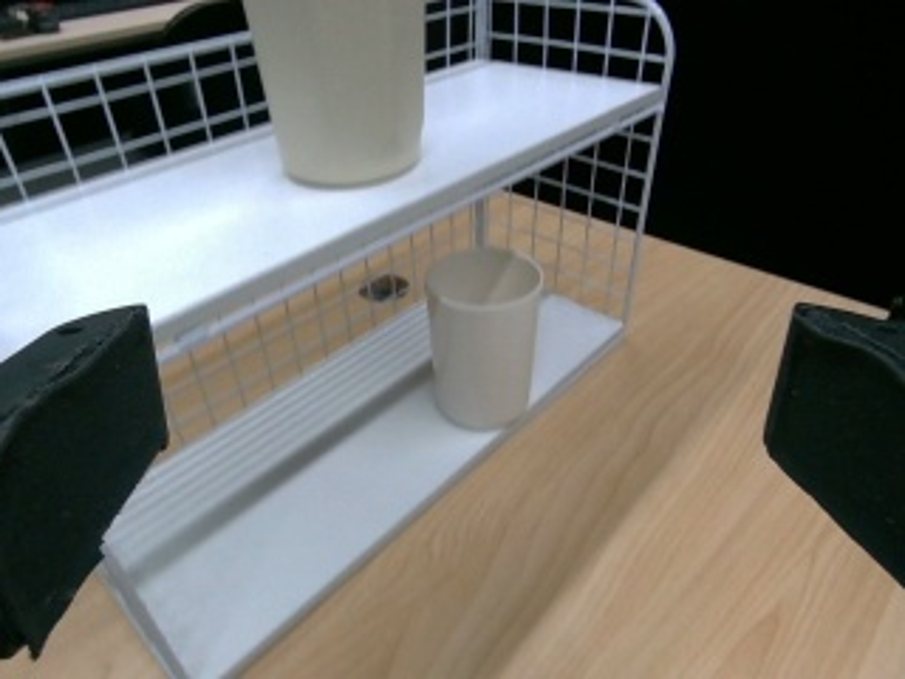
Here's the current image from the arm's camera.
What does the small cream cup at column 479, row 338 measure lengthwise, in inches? 4.6 in
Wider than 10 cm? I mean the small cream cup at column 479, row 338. no
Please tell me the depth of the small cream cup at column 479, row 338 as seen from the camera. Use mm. 360 mm
